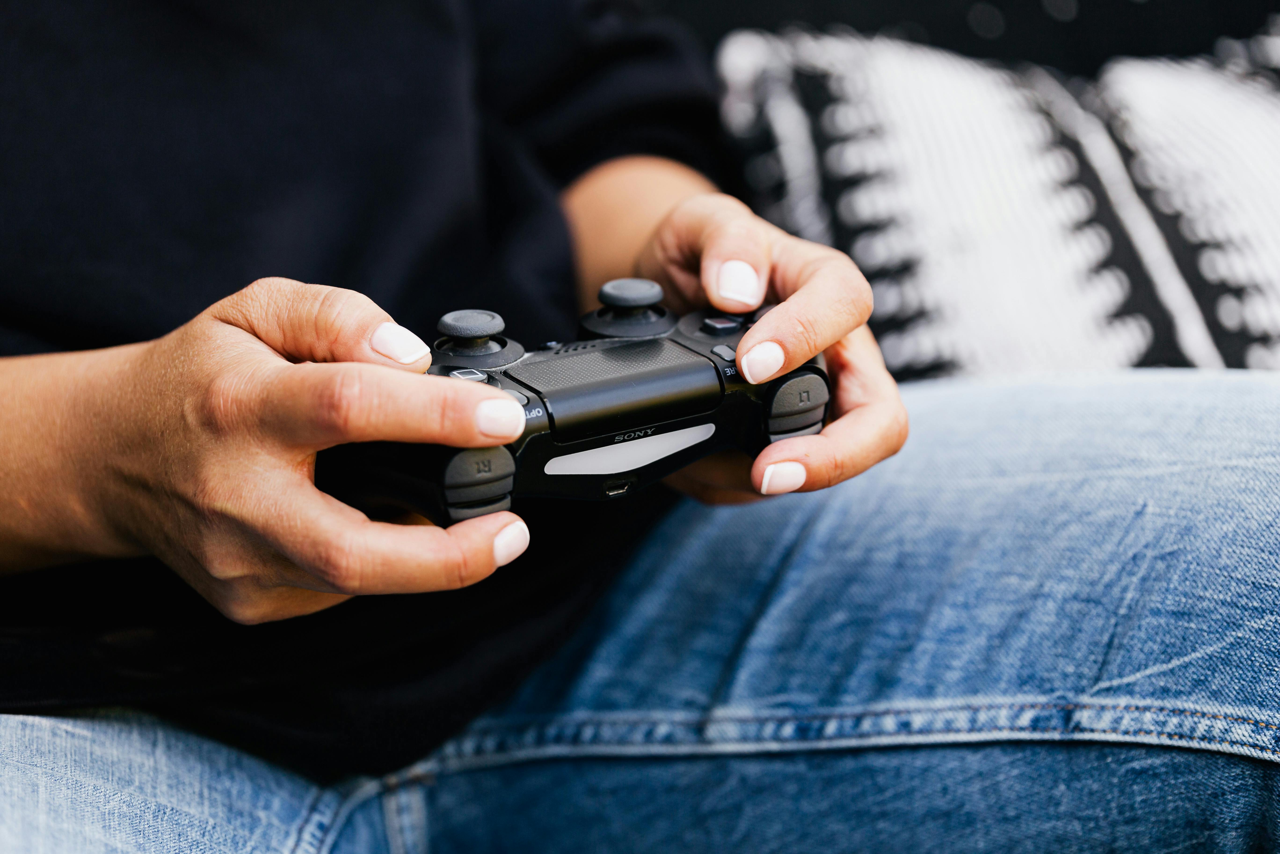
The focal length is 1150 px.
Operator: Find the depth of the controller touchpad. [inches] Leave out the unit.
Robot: 12.2
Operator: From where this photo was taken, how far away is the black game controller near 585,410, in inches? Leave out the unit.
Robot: 11.9
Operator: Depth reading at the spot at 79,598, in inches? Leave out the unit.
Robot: 13.9
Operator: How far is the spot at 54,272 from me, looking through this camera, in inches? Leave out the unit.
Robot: 14.4
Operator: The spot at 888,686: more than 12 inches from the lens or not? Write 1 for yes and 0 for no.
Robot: 1
